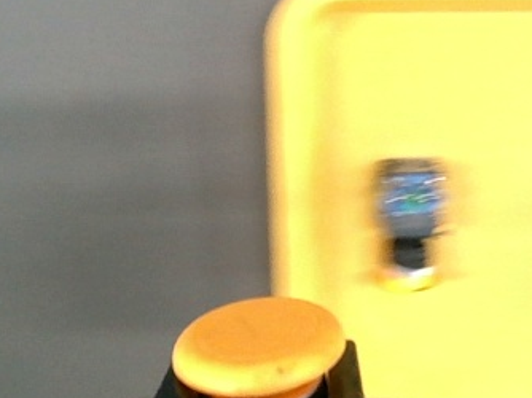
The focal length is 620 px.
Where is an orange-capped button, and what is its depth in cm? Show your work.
Position in the image: (257, 352)
Edges: (174, 349), (344, 349)
Apparent span = 344 - 174 = 170 px
True span ≈ 3.8 cm
Distance from the camera = focal length · true span / apparent span = 620 · 3.8 / 170 = 13.9 cm
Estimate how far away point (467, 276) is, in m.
0.396
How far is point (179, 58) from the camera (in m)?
0.357
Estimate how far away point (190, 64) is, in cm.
35.8
